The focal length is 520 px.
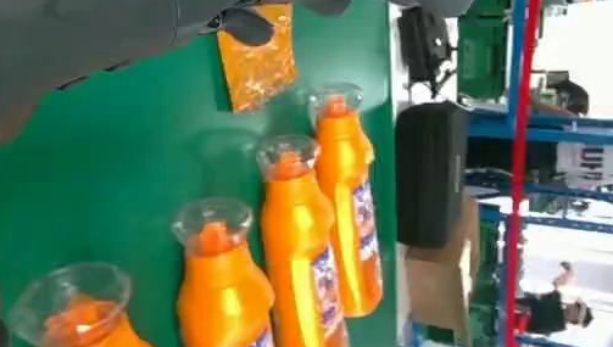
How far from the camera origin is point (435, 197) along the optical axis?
926 mm

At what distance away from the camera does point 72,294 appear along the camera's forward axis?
1.029 ft

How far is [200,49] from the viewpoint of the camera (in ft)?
1.432

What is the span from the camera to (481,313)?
283.9 cm

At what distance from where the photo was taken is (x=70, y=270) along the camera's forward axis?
32.5 cm

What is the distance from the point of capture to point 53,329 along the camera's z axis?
0.297m

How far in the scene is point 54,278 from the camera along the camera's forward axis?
0.322m
